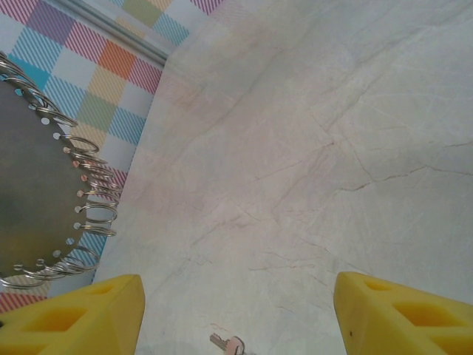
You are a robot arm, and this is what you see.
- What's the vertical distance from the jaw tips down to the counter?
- about 13.8 cm
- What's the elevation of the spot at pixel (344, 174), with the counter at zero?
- about 0.0 cm
